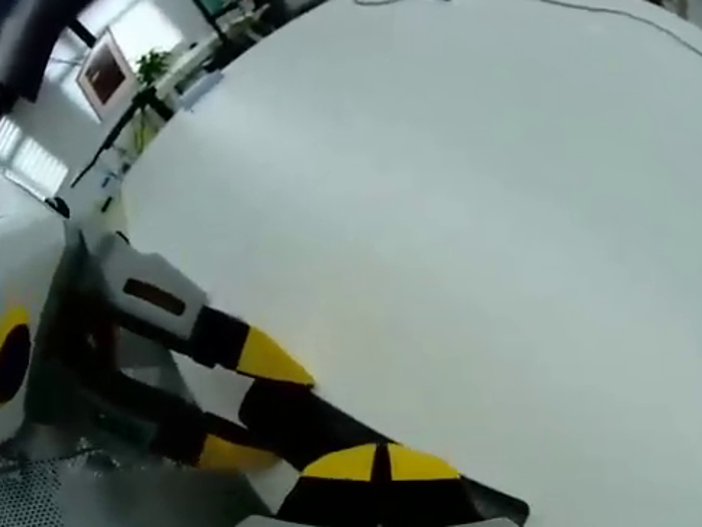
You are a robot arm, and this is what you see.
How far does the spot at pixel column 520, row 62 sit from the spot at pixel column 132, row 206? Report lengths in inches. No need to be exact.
Roughly 22in in a straight line.
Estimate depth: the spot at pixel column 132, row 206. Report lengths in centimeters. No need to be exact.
41cm from the camera.
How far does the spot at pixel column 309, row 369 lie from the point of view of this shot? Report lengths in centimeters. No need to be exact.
I'd say 16cm.
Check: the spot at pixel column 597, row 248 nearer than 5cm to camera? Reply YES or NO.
NO
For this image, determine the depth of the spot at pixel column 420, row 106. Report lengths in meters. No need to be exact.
Depth: 0.23m.
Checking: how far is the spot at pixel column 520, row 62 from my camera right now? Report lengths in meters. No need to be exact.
Approximately 0.22m.
